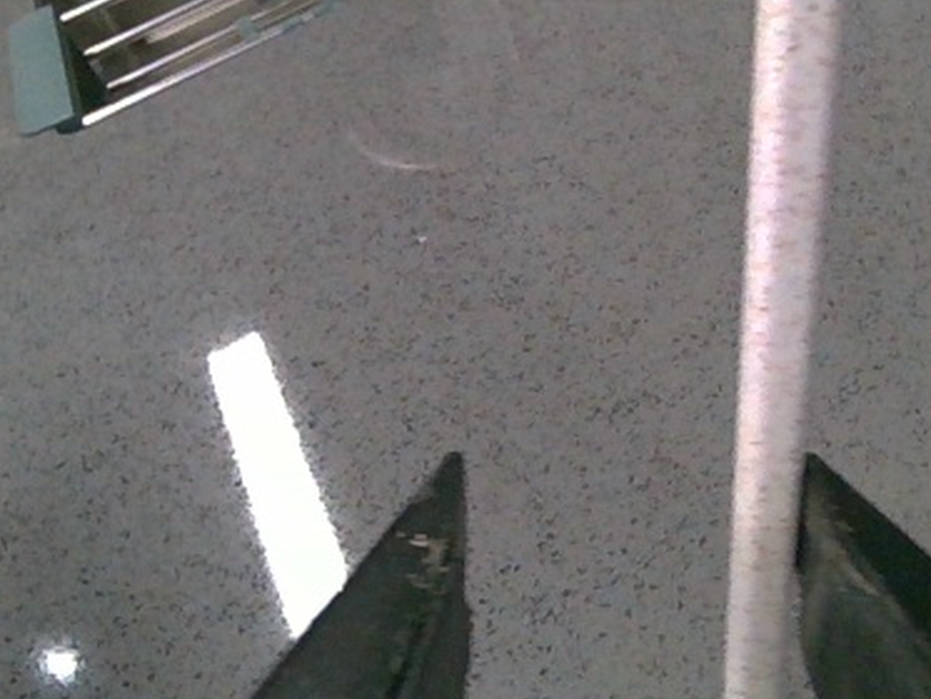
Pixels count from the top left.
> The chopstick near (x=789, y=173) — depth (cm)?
7.9 centimetres
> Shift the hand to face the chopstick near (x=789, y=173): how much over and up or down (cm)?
Right by 1.3 centimetres, then up by 3.6 centimetres
